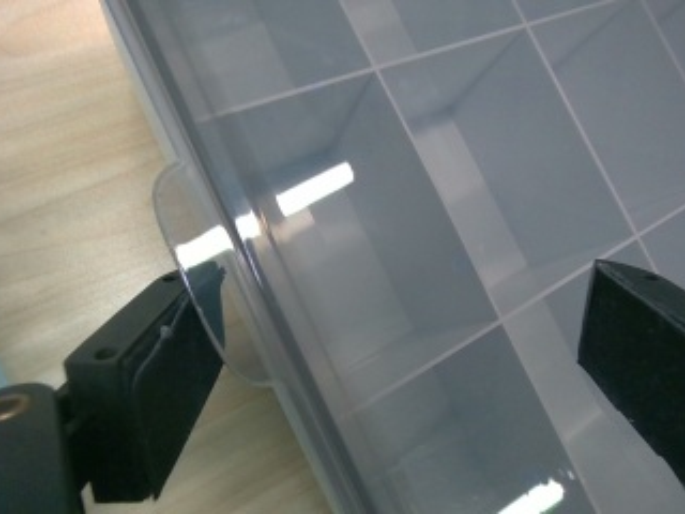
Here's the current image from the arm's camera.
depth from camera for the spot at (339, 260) 17.5 cm
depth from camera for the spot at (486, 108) 19.3 cm
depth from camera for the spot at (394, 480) 16.5 cm
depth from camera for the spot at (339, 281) 17.3 cm
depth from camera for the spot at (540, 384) 19.1 cm
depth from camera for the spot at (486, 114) 19.3 cm
